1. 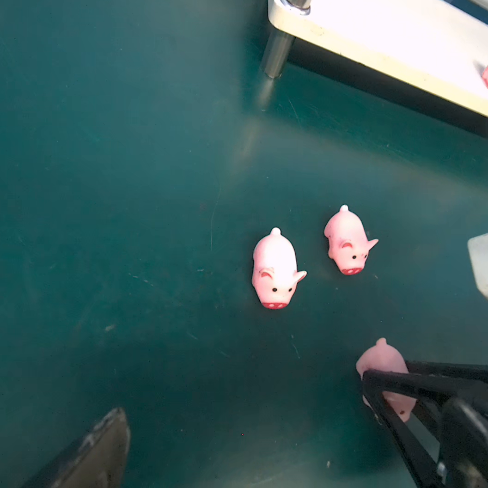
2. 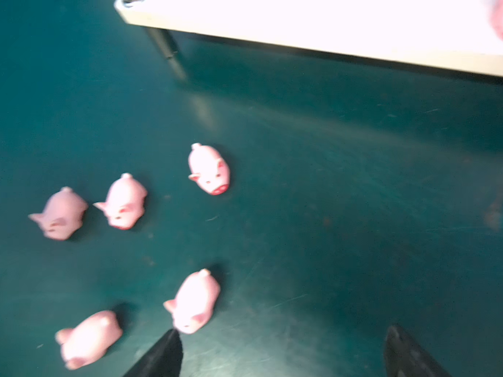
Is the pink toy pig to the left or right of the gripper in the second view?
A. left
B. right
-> A
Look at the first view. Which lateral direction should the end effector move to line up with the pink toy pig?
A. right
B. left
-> A
